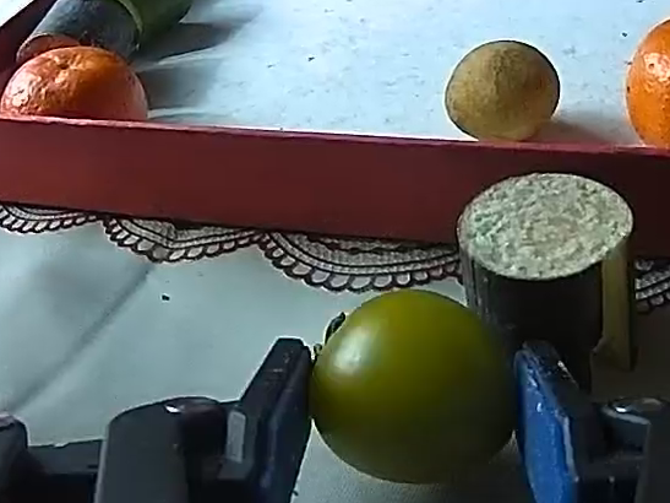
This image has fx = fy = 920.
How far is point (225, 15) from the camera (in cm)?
35.5
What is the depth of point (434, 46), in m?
0.308
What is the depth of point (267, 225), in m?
0.233
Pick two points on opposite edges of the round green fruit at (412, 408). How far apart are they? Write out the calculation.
Real size ≈ 3.0 cm
Edges: (412, 290), (412, 483)
Apparent size = 483 - 290 = 193 px
